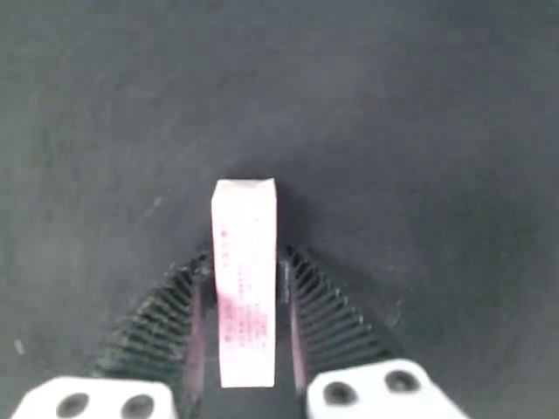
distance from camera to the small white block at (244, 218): 104 millimetres
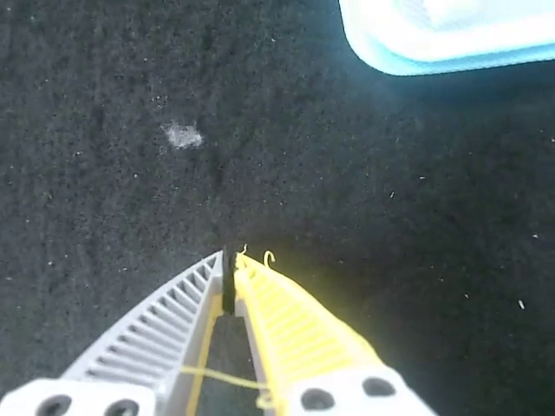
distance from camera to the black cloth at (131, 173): 170 millimetres
